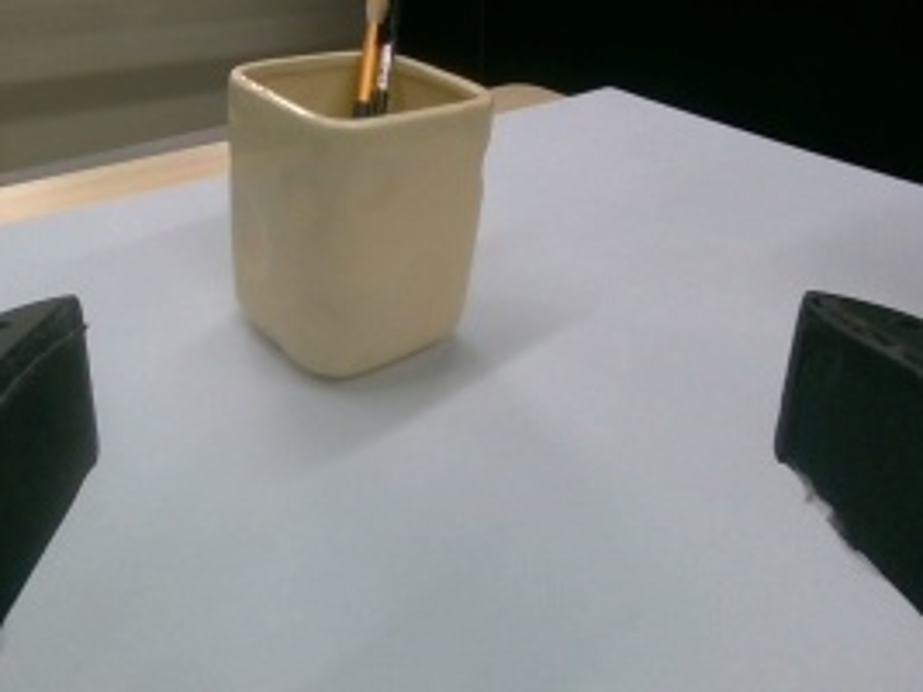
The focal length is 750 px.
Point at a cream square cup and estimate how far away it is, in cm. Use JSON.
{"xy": [357, 188], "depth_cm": 25.3}
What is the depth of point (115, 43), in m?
1.49
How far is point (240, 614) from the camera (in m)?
0.21
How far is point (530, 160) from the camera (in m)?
0.53
